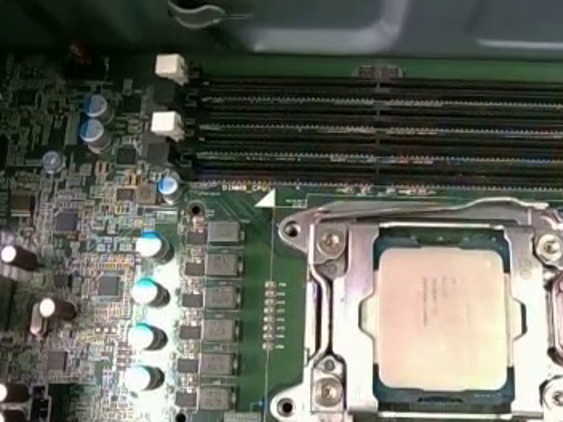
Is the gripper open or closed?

No gripper can be clearly seen in the photo, so I can't tell.

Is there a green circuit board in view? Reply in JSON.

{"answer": "yes"}

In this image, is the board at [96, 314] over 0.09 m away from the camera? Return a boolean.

true

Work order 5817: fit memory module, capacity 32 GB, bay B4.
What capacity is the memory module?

32 GB

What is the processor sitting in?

The processor is in a metal-framed socket on the circuit board.

